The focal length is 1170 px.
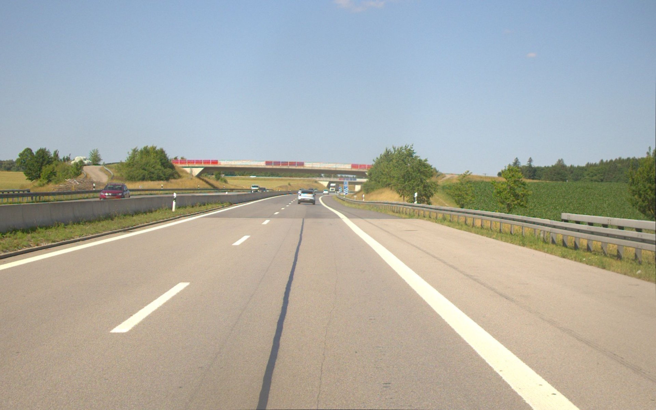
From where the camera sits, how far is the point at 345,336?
11796 mm

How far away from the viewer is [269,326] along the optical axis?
12.5m

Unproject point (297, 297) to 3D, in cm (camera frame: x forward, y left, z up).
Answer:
(1562, 38, -127)

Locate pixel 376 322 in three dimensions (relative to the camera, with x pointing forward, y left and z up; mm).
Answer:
(13065, -559, -1349)

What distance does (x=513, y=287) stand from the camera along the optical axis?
17440mm

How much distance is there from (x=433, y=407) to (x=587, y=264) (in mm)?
15484

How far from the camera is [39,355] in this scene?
10297 millimetres

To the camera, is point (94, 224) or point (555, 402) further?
point (94, 224)

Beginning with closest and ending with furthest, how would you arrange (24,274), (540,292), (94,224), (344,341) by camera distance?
(344,341) → (540,292) → (24,274) → (94,224)

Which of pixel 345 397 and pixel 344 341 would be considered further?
pixel 344 341

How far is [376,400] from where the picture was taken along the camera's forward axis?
8364 mm

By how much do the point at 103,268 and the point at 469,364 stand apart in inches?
462

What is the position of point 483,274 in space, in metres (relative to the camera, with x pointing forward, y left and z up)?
(19.81, -2.67, -1.23)

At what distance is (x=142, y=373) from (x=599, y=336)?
16.3 ft

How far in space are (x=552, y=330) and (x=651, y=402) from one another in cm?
413

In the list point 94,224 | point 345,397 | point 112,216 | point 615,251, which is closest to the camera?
point 345,397

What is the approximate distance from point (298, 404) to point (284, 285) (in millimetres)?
9724

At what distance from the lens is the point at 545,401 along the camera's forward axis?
336 inches

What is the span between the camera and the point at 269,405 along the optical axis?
796 cm

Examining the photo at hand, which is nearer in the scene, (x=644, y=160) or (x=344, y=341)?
(x=344, y=341)

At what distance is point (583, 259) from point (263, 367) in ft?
51.9

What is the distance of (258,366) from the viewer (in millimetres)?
9732

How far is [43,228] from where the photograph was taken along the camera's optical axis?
32.1 meters
